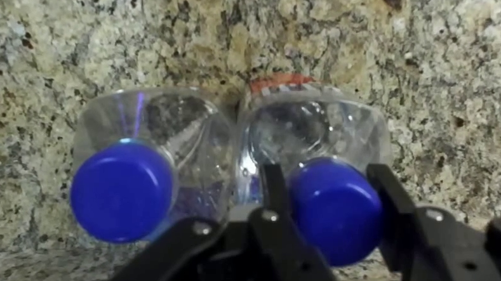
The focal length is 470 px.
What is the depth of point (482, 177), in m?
0.324
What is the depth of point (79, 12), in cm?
30.6
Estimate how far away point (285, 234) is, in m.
0.121
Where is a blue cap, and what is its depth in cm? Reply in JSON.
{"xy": [121, 191], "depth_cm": 14.3}
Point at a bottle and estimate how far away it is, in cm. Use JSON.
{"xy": [132, 151], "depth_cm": 14.6}
